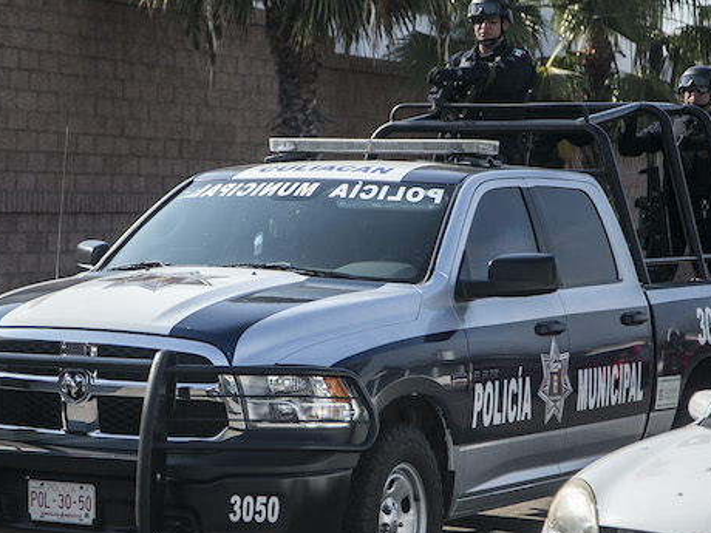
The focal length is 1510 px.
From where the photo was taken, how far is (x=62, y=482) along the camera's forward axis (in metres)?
5.32

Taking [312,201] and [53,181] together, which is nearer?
[312,201]

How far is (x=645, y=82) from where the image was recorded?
21.9m

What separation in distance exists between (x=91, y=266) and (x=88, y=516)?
2.03 metres

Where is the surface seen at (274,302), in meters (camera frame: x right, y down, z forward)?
(-0.31, 0.14, 5.73)

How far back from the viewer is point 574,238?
7.32 meters

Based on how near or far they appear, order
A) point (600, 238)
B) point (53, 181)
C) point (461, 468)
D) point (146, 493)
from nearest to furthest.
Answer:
point (146, 493)
point (461, 468)
point (600, 238)
point (53, 181)

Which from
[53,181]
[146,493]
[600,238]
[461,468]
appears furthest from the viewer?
[53,181]

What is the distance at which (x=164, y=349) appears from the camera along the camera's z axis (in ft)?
17.1

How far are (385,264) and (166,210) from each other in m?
1.35

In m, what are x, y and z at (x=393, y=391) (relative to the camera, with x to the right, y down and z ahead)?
(0.14, 0.48, 5.73)

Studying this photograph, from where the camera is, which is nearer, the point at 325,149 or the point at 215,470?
the point at 215,470

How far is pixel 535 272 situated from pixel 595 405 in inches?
47.3

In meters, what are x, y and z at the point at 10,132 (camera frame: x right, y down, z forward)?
(-3.67, -1.43, 15.86)

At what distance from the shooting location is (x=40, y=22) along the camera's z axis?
1612 cm

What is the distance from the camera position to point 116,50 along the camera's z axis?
671 inches

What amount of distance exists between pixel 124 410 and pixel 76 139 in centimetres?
1168

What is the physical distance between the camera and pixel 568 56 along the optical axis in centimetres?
2269

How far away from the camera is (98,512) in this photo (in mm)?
5258

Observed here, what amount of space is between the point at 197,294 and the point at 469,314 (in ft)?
4.11

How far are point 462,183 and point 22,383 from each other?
2243mm

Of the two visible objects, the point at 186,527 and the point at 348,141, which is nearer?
the point at 186,527

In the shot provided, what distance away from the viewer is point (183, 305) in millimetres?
5593
